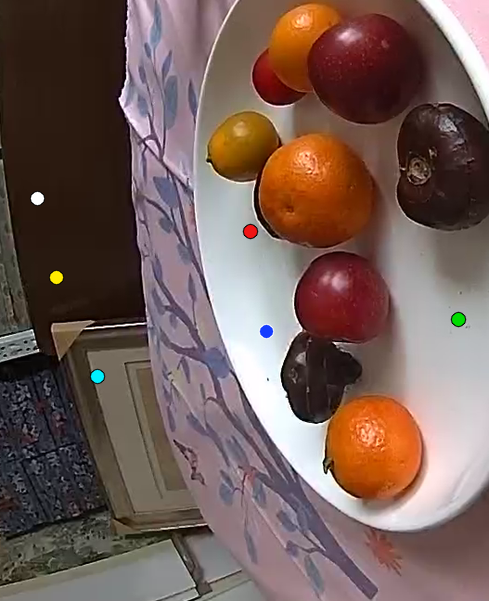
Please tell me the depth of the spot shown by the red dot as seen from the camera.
13.5 inches
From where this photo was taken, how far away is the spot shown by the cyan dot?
51.1 inches
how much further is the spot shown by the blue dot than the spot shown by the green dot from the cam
5.7 inches
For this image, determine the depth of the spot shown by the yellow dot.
48.2 inches
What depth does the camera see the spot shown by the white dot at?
44.7 inches
